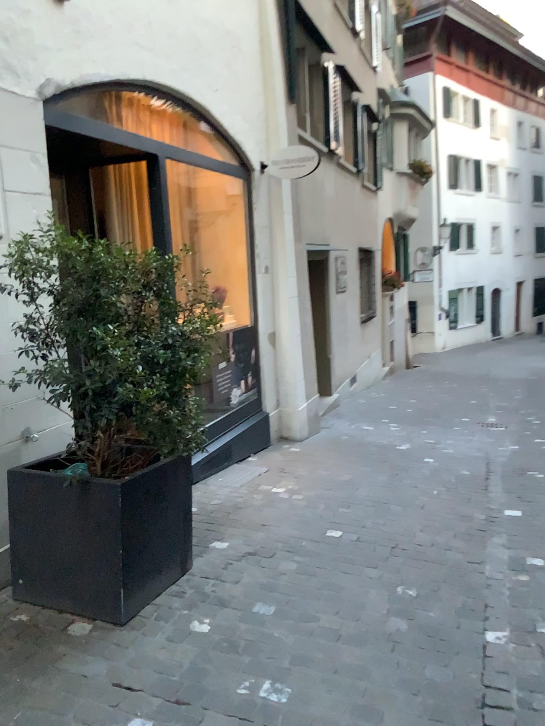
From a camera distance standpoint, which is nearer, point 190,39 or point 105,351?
point 105,351

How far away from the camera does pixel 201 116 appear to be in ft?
15.0

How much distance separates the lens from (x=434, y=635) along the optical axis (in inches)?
96.6

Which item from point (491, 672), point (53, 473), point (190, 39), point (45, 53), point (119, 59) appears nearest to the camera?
point (491, 672)

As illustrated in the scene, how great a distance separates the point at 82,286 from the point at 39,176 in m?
0.77

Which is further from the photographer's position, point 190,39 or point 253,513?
point 190,39

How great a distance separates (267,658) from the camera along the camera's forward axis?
2.28 meters

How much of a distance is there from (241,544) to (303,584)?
57cm

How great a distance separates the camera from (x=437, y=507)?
4047 mm

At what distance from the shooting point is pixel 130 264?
267 cm

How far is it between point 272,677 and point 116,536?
848mm

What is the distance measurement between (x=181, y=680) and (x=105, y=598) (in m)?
0.57

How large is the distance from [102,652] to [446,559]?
5.99 ft

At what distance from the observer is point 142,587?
266 cm

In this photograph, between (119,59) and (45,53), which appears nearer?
(45,53)

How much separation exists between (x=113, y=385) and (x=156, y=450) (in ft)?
1.32

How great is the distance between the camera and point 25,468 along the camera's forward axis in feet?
9.52

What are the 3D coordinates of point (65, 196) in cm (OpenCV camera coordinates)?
(-140, -108, 408)

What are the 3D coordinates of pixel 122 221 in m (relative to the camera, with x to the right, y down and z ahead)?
(-1.15, -1.03, 4.65)

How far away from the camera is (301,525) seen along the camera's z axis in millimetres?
3658

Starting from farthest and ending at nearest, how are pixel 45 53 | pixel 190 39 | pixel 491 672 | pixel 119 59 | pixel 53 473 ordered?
pixel 190 39, pixel 119 59, pixel 45 53, pixel 53 473, pixel 491 672

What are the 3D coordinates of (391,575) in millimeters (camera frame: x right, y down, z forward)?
(598, 1098, 2992)

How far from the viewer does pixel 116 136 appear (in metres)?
3.54
